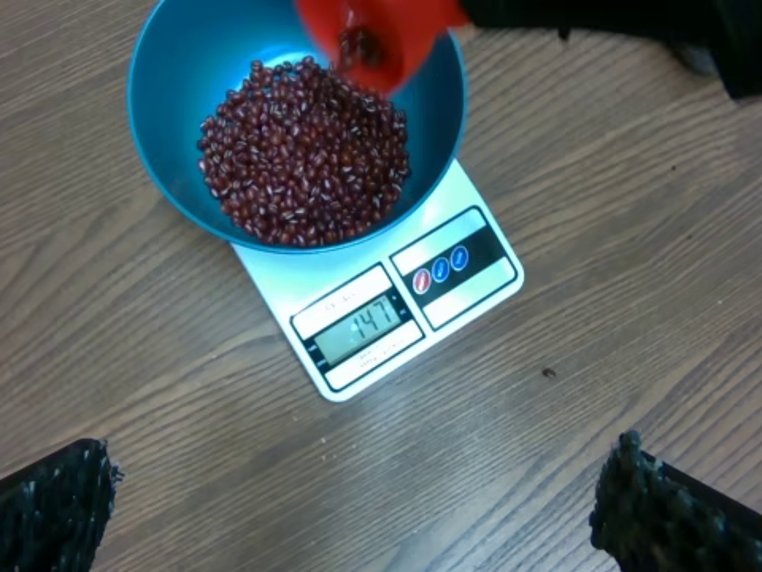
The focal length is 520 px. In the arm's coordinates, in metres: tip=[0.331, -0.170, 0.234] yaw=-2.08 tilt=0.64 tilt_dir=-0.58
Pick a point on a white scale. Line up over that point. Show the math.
White scale: at (367, 301)
Spot straight below the gripper: (341, 408)
Error right in the picture ≈ 0.015 m
Error up in the picture ≈ 0.066 m
Picture right, in the arm's axes = (cos(yaw), sin(yaw)) = (cos(-2.08), sin(-2.08)) = (-0.487, -0.873)
Picture up, in the arm's axes = (-sin(yaw), cos(yaw)) = (0.873, -0.487)
Move = error right * picture right + error up * picture up = 0.015 * (-0.487, -0.873) + 0.066 * (0.873, -0.487) = (0.050, -0.045) m
Target = tip + move = (0.331, -0.170) + (0.050, -0.045) = (0.381, -0.215) m
Length of the move = sqrt(0.050^2 + (-0.045)^2) = 0.067 m
Already lined up (within 0.02 m)? 0.067 >= 0.02, so no
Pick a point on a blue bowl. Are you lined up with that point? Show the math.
Blue bowl: at (200, 40)
Spot straight below the gripper: (341, 408)
Error right in the picture ≈ -0.083 m
Error up in the picture ≈ 0.202 m
Picture right, in the arm's axes = (cos(yaw), sin(yaw)) = (cos(-2.08), sin(-2.08)) = (-0.487, -0.873)
Picture up, in the arm's axes = (-sin(yaw), cos(yaw)) = (0.873, -0.487)
Move = error right * picture right + error up * picture up = -0.083 * (-0.487, -0.873) + 0.202 * (0.873, -0.487) = (0.217, -0.026) m
Target = tip + move = (0.331, -0.170) + (0.217, -0.026) = (0.548, -0.196) m
Length of the move = sqrt(0.217^2 + (-0.026)^2) = 0.219 m
Lined up (within 0.02 m)? 0.219 >= 0.02, so no
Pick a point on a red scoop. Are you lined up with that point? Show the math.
Red scoop: at (405, 24)
Spot straight below the gripper: (341, 408)
Error right in the picture ≈ 0.019 m
Error up in the picture ≈ 0.148 m
Picture right, in the arm's axes = (cos(yaw), sin(yaw)) = (cos(-2.08), sin(-2.08)) = (-0.487, -0.873)
Picture up, in the arm's axes = (-sin(yaw), cos(yaw)) = (0.873, -0.487)
Move = error right * picture right + error up * picture up = 0.019 * (-0.487, -0.873) + 0.148 * (0.873, -0.487) = (0.120, -0.089) m
Target = tip + move = (0.331, -0.170) + (0.120, -0.089) = (0.451, -0.259) m
Length of the move = sqrt(0.120^2 + (-0.089)^2) = 0.149 m
Lined up (within 0.02 m)? 0.149 >= 0.02, so no
